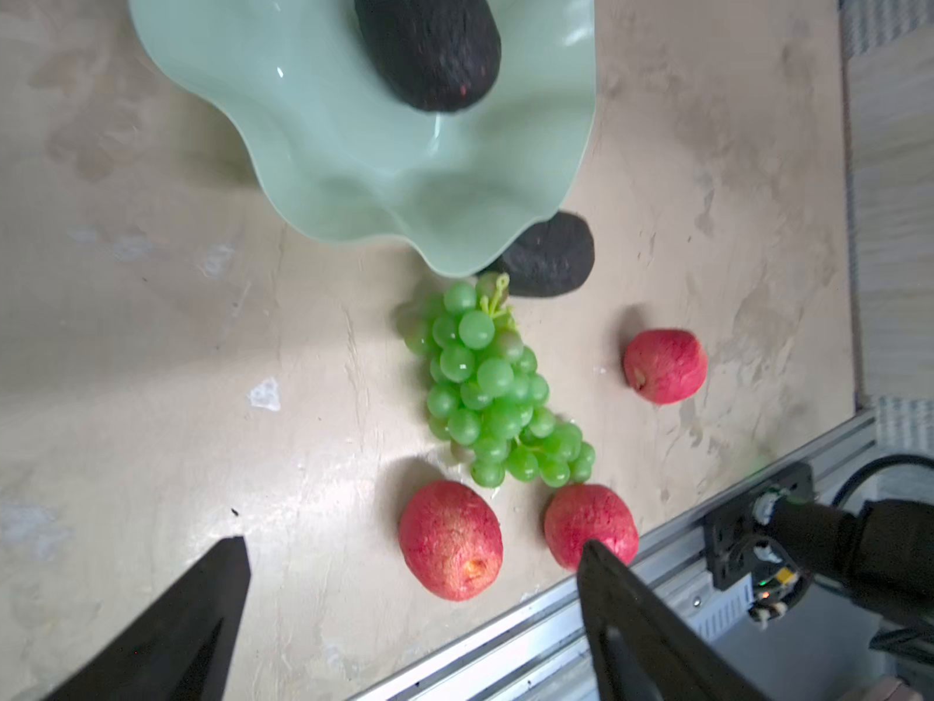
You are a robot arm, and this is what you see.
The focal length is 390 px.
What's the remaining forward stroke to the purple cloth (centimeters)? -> I can't spot any purple cloth.
Find the green grapes. Give the pixel, then the depth in centimeters. -> (490, 389), 19.9 cm
